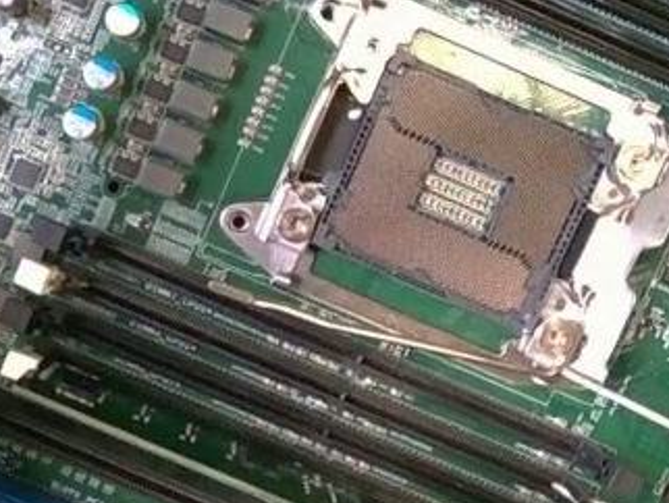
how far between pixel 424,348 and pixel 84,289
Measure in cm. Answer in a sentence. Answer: A straight line from pixel 424,348 to pixel 84,289 would be 8.3 cm long.
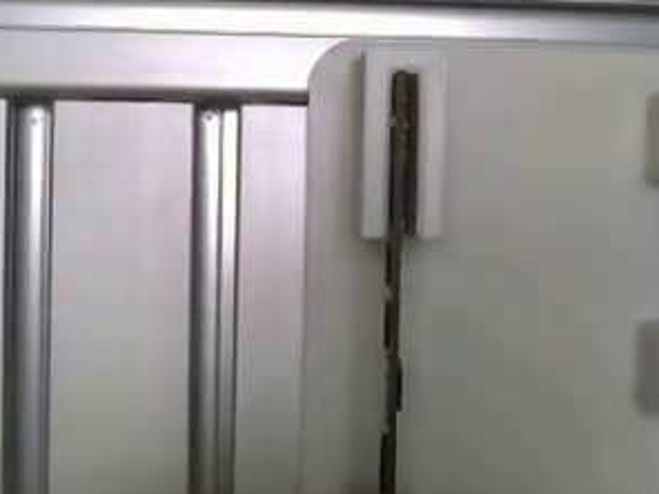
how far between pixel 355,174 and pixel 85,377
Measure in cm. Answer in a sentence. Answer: A straight line from pixel 355,174 to pixel 85,377 would be 7.1 cm long.
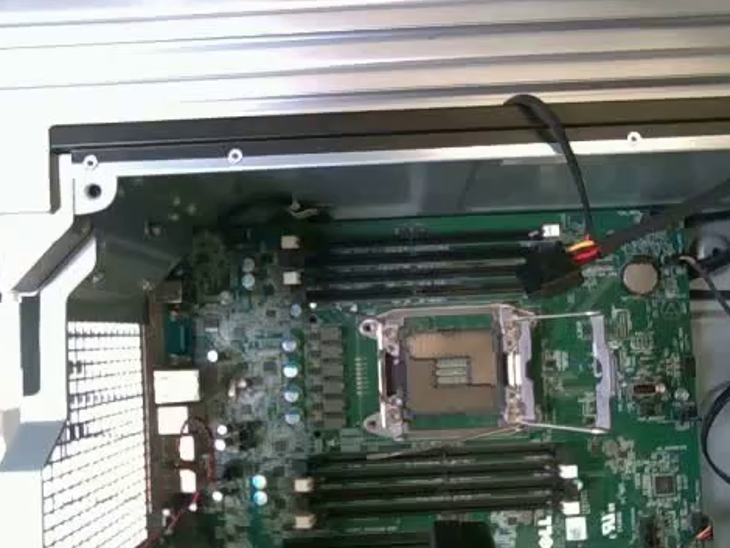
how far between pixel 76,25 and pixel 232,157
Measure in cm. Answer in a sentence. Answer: A straight line from pixel 76,25 to pixel 232,157 would be 26.4 cm long.
